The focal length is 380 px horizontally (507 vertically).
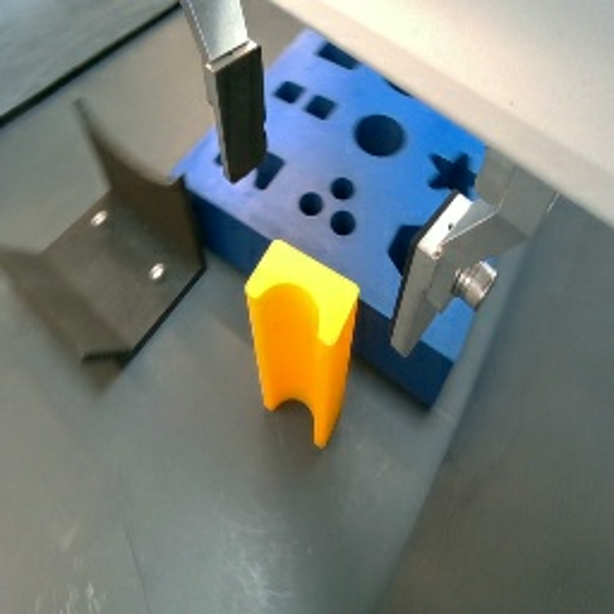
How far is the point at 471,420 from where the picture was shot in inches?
9.23

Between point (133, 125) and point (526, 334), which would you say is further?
point (133, 125)

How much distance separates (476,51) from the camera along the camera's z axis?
6.8cm

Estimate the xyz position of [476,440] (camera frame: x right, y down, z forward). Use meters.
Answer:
(0.105, 0.060, 0.222)

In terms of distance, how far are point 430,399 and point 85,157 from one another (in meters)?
0.365

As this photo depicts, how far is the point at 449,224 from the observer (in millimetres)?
103

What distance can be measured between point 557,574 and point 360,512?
10.1 cm

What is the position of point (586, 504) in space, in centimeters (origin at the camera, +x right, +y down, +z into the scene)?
(12.5, 6.5, 16.2)

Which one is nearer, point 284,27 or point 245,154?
point 245,154

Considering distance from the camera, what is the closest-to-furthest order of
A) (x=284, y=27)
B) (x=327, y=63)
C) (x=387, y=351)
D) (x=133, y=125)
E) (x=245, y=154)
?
(x=245, y=154) < (x=387, y=351) < (x=327, y=63) < (x=133, y=125) < (x=284, y=27)

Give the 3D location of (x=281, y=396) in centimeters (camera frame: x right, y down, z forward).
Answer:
(-1.2, 4.5, 25.0)

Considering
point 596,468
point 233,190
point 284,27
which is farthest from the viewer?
point 284,27

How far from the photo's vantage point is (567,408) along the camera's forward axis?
0.196 metres

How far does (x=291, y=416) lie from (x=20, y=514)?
0.172m

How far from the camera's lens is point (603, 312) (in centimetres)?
21.8

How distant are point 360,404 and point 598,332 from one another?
0.142m

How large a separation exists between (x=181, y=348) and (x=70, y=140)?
0.242 m

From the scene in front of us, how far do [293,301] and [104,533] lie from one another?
0.521 feet

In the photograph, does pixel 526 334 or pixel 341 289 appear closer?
pixel 341 289

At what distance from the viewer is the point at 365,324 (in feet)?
0.802

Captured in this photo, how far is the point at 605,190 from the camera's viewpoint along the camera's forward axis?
6.2 cm

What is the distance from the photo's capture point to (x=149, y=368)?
0.270 metres

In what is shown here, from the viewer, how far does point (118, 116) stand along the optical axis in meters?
0.403
